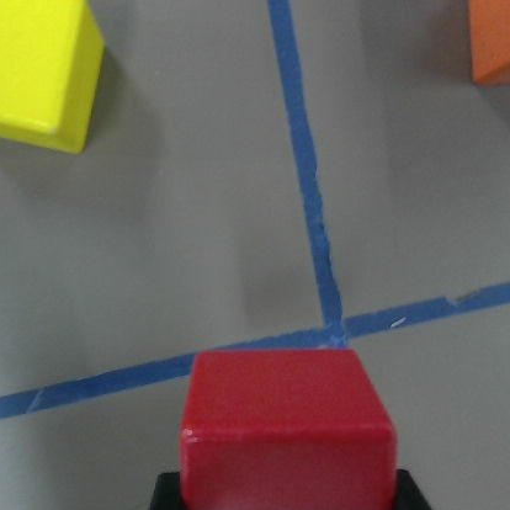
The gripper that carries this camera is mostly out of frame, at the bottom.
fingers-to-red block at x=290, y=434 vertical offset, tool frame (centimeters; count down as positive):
-2.9
